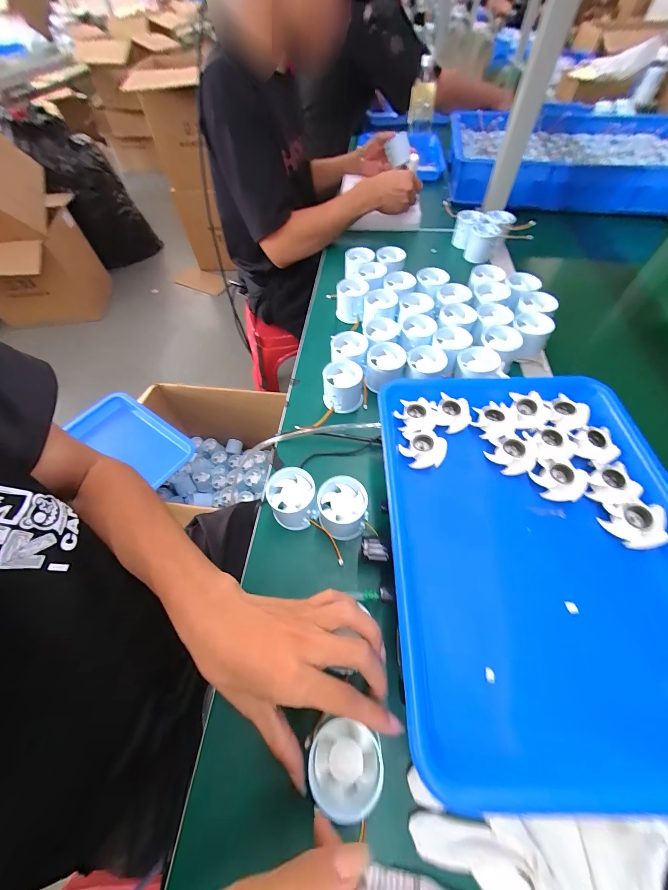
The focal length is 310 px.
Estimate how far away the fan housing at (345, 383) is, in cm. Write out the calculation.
Edges: (343, 359), (343, 414)
Real size ≈ 7.7 cm
Size in pixels = 414 − 359 = 55 px
Distance = focal length × real size / size in pixels = 310 × 7.7 / 55 = 43.4 cm
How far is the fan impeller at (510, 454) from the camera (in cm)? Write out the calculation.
Edges: (484, 453), (536, 453)
Real size ≈ 5.3 cm
Size in pixels = 536 − 484 = 52 px
Distance = focal length × real size / size in pixels = 310 × 5.3 / 52 = 31.6 cm
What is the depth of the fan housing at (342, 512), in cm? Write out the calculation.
Edges: (342, 475), (342, 541)
Real size ≈ 7.3 cm
Size in pixels = 541 − 475 = 66 px
Distance = focal length × real size / size in pixels = 310 × 7.3 / 66 = 34.3 cm
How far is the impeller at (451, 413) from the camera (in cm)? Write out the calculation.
Edges: (447, 394), (447, 433)
Real size ≈ 4.3 cm
Size in pixels = 433 − 394 = 39 px
Distance = focal length × real size / size in pixels = 310 × 4.3 / 39 = 34.2 cm
